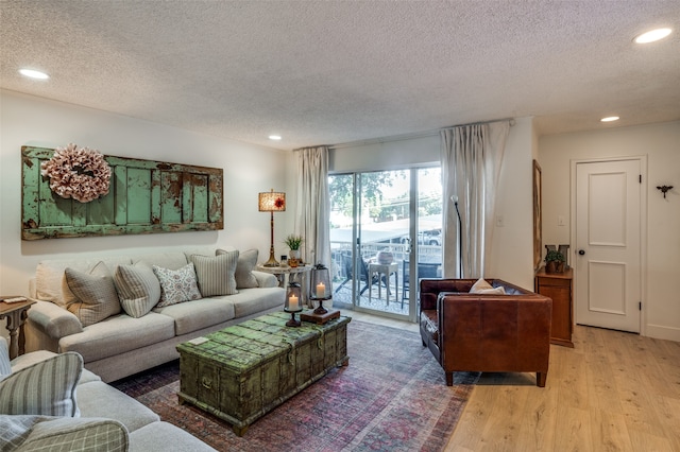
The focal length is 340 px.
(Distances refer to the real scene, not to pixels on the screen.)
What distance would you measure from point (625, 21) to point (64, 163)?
13.6 ft

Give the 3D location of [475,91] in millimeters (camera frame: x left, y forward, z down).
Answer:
(-1128, 2842, -1119)

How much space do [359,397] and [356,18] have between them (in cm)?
248

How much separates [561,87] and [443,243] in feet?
6.34

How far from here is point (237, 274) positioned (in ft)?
13.0

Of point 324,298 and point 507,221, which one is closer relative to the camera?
point 324,298

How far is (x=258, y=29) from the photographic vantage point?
190cm

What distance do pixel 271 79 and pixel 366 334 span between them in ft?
9.25

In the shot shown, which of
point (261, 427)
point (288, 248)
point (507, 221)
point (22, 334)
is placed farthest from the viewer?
point (288, 248)

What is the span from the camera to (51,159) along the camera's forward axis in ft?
9.69

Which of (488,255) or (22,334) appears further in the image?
(488,255)

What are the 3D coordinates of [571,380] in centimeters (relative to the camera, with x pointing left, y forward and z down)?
(-190, 281, 127)

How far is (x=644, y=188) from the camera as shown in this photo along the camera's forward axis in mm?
3850

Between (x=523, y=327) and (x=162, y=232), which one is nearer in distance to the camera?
(x=523, y=327)

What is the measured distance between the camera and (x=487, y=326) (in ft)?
8.66

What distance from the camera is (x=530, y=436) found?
82.0 inches

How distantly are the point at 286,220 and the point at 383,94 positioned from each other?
3022 millimetres

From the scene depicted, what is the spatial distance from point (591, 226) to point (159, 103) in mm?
4939

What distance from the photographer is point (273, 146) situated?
16.8 feet

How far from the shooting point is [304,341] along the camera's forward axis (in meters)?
2.56

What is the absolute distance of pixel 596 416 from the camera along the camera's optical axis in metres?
2.29

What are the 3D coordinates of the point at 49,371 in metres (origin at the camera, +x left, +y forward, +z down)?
(0.92, 1.08, 0.46)

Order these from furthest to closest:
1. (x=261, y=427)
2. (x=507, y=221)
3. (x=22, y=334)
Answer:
1. (x=507, y=221)
2. (x=22, y=334)
3. (x=261, y=427)
